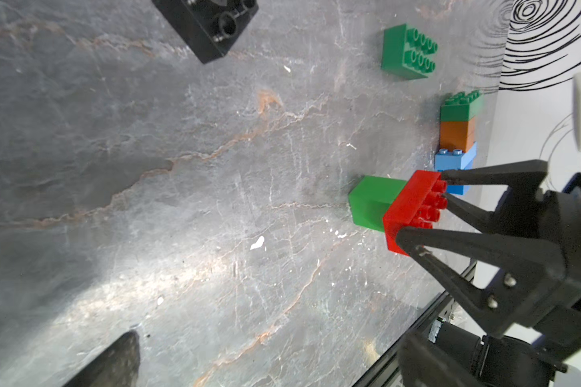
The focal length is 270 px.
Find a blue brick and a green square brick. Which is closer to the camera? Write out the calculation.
Blue brick: at (450, 160), depth ≈ 35.2 cm
Green square brick: at (372, 196), depth ≈ 22.2 cm
Depths: 22.2 < 35.2
Answer: green square brick
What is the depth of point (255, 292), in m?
0.177
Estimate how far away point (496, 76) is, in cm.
53.0
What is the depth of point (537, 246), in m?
0.142
